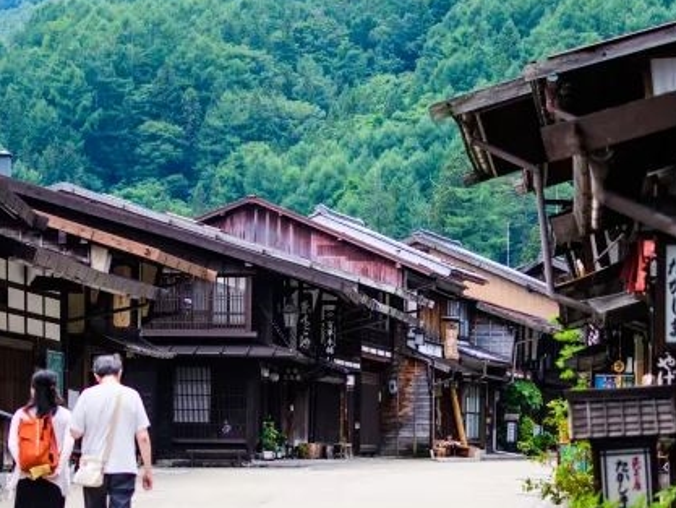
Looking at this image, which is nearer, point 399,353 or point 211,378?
point 211,378

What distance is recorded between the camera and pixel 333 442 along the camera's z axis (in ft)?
170

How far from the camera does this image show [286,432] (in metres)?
47.4

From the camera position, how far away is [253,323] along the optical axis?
43.3 meters

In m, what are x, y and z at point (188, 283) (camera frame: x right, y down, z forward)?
(-3.86, 0.76, 43.89)

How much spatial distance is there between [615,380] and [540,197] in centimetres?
817

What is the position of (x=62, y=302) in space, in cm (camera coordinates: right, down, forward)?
(-543, 96, 3332)

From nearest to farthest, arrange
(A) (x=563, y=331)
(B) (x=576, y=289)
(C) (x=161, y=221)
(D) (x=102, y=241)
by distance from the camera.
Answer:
(B) (x=576, y=289)
(A) (x=563, y=331)
(D) (x=102, y=241)
(C) (x=161, y=221)

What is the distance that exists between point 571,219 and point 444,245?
5630 cm

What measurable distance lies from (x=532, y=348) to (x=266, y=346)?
31348 millimetres

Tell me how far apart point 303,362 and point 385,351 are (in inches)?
512

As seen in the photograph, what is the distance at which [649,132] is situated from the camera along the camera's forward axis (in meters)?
8.30

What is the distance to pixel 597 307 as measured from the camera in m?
15.6

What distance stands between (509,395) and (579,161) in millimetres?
60044

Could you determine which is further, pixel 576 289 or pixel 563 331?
pixel 563 331

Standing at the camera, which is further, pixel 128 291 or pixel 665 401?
pixel 128 291

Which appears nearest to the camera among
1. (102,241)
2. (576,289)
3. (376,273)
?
(576,289)

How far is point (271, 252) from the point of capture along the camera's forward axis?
43737 mm

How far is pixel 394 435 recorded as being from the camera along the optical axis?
2280 inches

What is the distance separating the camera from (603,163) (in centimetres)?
845

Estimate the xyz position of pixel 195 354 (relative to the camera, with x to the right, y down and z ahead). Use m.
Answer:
(-3.61, 2.55, 42.89)

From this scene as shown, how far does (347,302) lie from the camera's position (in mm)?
48590

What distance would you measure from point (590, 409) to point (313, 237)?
4563cm
